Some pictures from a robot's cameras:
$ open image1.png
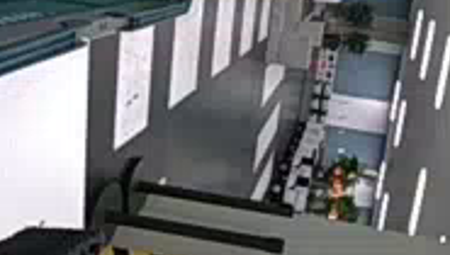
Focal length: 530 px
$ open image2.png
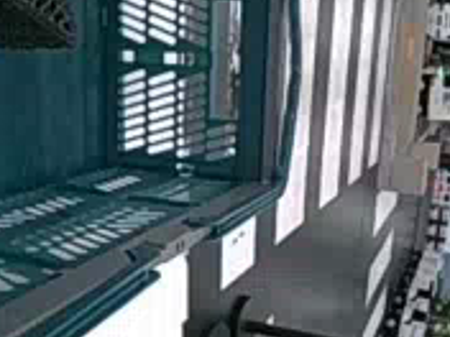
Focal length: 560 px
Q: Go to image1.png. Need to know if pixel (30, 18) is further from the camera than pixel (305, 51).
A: No
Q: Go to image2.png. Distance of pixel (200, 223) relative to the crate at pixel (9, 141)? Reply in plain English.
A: The vector from the crate at pixel (9, 141) to pixel (200, 223) has a length of 0.14 meters.
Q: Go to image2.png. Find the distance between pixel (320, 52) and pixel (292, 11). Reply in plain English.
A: The distance from pixel (320, 52) to pixel (292, 11) is 3.10 meters.
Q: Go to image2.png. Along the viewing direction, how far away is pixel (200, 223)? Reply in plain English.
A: The distance between the lens and pixel (200, 223) is 0.33 meters.
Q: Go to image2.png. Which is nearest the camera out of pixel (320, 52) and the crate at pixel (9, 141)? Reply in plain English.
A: Of pixel (320, 52) and the crate at pixel (9, 141), the shallower in depth is the crate at pixel (9, 141).
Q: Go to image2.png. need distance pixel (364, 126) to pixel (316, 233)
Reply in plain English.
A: In the real scene, pixel (364, 126) and pixel (316, 233) are separated by 1.38 meters, point to point.
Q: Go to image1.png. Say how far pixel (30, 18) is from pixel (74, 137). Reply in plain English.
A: The straight-line distance between pixel (30, 18) and pixel (74, 137) is 0.36 meters.
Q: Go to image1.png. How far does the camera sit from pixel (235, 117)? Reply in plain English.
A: The camera is separated from pixel (235, 117) by 5.42 meters.
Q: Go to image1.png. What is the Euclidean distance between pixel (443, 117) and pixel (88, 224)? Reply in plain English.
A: Pixel (443, 117) and pixel (88, 224) are 6.63 meters apart.
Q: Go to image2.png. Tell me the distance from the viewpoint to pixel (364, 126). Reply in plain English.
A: Measured from the camera, pixel (364, 126) is 4.77 meters away.
